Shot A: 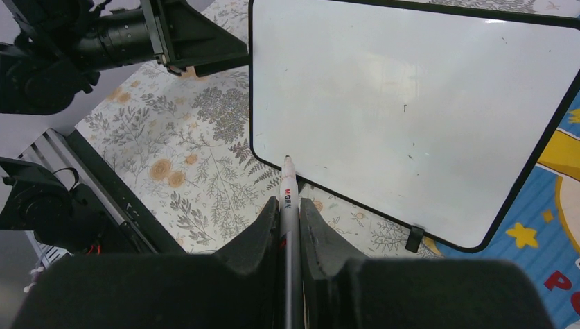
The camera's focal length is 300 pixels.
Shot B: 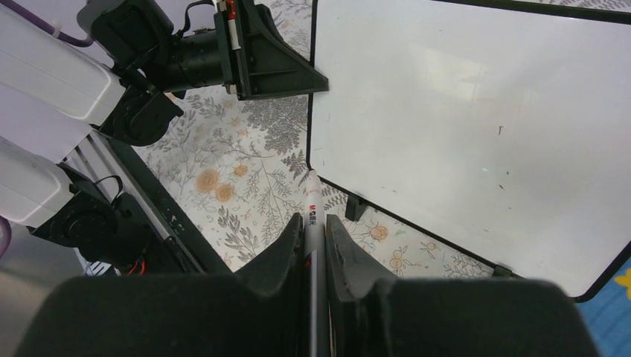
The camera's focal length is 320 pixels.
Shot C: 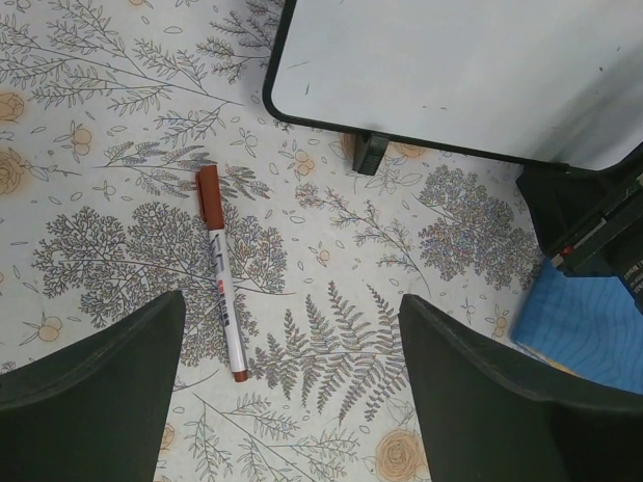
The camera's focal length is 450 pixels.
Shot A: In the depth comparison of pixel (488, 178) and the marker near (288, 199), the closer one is the marker near (288, 199).
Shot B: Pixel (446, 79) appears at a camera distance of 9.9 inches.
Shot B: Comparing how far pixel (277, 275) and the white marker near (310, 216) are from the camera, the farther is the white marker near (310, 216).
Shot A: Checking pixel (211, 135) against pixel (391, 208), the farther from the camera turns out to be pixel (211, 135).
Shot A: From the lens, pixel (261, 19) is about 12.8 inches away.
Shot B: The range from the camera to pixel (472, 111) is 9.8 inches.
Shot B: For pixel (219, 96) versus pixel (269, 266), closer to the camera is pixel (269, 266).
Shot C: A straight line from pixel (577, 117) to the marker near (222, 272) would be 10.6 inches long.
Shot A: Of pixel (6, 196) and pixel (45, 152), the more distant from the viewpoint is pixel (45, 152).
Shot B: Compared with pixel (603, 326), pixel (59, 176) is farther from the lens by 2.8 inches.
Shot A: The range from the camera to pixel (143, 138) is 20.9 inches.
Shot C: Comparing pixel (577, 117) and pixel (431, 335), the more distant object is pixel (577, 117).
